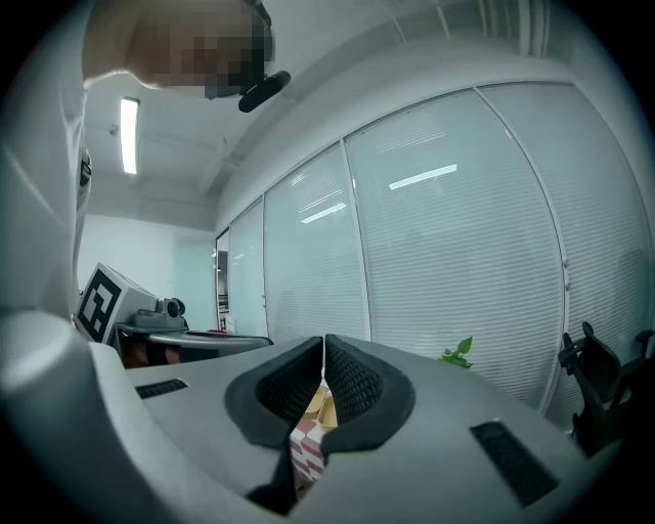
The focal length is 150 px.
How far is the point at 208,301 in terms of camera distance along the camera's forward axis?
2426 mm

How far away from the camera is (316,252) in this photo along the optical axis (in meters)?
1.14

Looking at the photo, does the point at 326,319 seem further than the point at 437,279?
Yes

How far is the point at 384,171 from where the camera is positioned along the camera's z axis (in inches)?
34.46

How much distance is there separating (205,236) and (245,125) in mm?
2144

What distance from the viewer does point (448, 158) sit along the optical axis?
0.63m

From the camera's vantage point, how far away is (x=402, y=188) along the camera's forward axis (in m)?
0.80

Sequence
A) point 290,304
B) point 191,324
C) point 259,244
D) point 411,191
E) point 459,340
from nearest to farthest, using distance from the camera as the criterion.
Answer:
point 459,340, point 411,191, point 290,304, point 259,244, point 191,324

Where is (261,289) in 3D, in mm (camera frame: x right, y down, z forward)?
(-676, 327, 1521)

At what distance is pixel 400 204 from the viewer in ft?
2.65

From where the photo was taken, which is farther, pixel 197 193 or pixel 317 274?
pixel 197 193

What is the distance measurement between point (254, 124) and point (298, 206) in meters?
1.76

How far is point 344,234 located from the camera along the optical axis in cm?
101.4

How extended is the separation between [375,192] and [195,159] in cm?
296.8

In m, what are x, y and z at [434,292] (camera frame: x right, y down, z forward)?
(0.537, 0.172, 0.669)

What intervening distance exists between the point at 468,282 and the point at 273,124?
9.123ft

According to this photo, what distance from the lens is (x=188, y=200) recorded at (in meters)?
2.35
